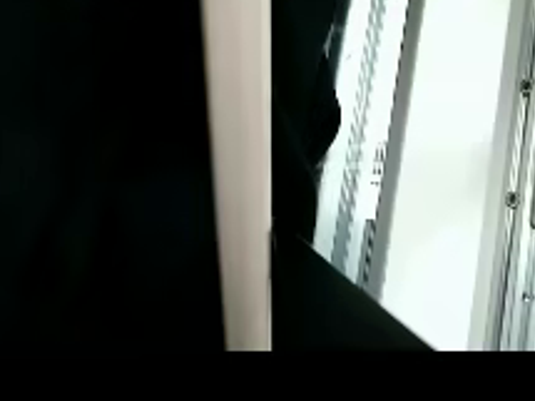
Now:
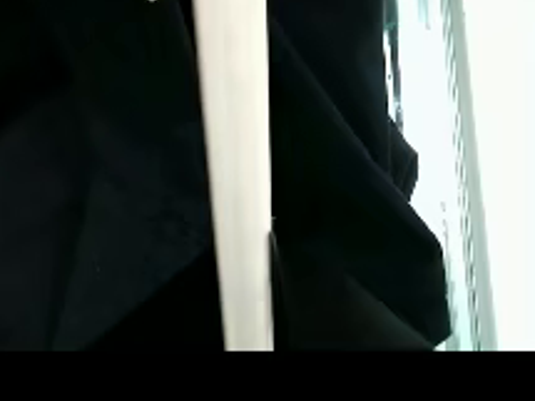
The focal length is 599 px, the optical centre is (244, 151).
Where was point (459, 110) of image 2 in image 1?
[401, 48]
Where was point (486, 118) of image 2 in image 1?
[428, 63]
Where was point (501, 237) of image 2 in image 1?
[411, 192]
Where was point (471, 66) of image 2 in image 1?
[427, 2]
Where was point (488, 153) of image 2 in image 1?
[421, 101]
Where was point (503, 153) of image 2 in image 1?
[437, 104]
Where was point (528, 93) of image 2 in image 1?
[481, 46]
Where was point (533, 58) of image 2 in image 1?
[497, 9]
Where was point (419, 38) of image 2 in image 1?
out of view
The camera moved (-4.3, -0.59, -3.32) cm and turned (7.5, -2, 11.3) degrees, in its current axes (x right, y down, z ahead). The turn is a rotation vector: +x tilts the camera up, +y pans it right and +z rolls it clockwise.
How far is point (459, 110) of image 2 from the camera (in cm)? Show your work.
Match in image 1: (401, 48)
Lens distortion: small
Without the rotation = (401, 48) rotated by (-7.5, 2, -11.3) degrees = (405, 96)
Shift in x = 405 - 459 = -54 px
Pixels from centre = 405 - 244 = 161 px
Depth = (focal length * move right - pixels from centre * move ahead) / shift = (599 * (-4.3) - 161 * (-3.32)) / (-54) = (-2575.7 - (-534.52)) / (-54) = -2041.18 / (-54) = 37.8 cm
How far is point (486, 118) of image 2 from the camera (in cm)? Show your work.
Match in image 1: (428, 63)
Lens distortion: small
Without the rotation = (428, 63) rotated by (-7.5, 2, -11.3) degrees = (435, 105)
Shift in x = 435 - 486 = -51 px
Pixels from centre = 435 - 244 = 191 px
Depth = (focal length * move right - pixels from centre * move ahead) / shift = (599 * (-4.3) - 191 * (-3.32)) / (-51) = (-2575.7 - (-634.12)) / (-51) = -1941.58 / (-51) = 38.1 cm
